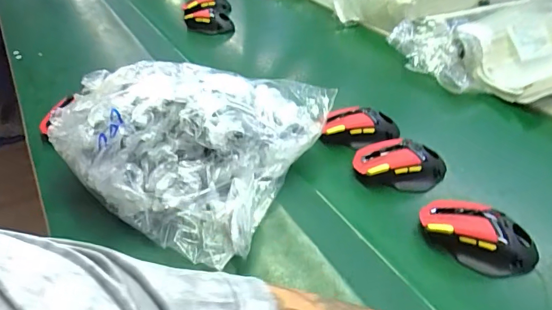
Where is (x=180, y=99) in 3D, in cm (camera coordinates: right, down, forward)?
(-11.8, -6.9, 51.1)

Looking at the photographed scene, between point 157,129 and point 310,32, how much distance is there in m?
0.67

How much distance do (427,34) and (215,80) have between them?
0.40m

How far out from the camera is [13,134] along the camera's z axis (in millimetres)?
1811

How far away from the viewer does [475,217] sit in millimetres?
431

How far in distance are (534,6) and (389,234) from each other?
0.51 meters

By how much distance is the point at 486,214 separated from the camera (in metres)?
0.44

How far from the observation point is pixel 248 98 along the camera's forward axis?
1.741 feet

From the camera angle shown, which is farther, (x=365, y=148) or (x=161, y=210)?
(x=365, y=148)

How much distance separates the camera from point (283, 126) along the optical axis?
0.53 m

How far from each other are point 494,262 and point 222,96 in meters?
0.36

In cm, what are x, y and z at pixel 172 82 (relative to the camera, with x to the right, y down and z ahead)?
(-13.5, -9.5, 54.1)

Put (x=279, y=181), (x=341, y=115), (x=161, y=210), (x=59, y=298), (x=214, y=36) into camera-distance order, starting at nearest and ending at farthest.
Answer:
(x=59, y=298)
(x=161, y=210)
(x=279, y=181)
(x=341, y=115)
(x=214, y=36)

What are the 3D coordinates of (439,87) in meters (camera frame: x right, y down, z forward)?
(0.269, -0.112, 0.682)

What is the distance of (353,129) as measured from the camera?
572mm

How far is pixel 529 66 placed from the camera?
0.67m

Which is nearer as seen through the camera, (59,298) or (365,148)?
(59,298)

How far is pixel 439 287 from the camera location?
440 mm

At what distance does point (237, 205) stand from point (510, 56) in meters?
0.52

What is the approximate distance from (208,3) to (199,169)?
0.57 metres

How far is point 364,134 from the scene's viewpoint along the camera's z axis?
57.4cm

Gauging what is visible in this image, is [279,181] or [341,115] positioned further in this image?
[341,115]

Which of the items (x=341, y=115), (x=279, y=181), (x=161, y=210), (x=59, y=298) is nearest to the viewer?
(x=59, y=298)
